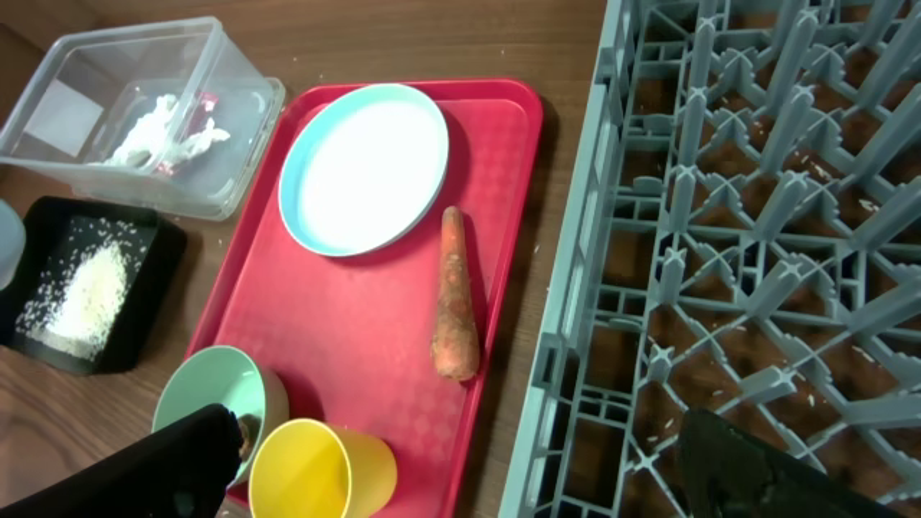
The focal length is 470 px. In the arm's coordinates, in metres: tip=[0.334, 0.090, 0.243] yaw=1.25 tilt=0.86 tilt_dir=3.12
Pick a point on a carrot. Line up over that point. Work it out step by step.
Carrot: at (455, 343)
Going straight down, the gripper lands at: (574, 439)
Offset right in the image ≈ -0.076 m
Offset up in the image ≈ 0.064 m
Image right, in the arm's axes = (cos(yaw), sin(yaw)) = (cos(1.25), sin(1.25)) = (0.315, 0.949)
Image up, in the arm's axes = (-sin(yaw), cos(yaw)) = (-0.949, 0.315)
Move = offset right × image right + offset up × image up = -0.076 × (0.315, 0.949) + 0.064 × (-0.949, 0.315) = (-0.085, -0.052) m
Target = tip + move = (0.334, 0.090) + (-0.085, -0.052) = (0.249, 0.038) m
Length of the move = √((-0.085)² + (-0.052)²) = 0.100 m
Already lined up (within 0.02 m)? 0.100 ≥ 0.02, so no
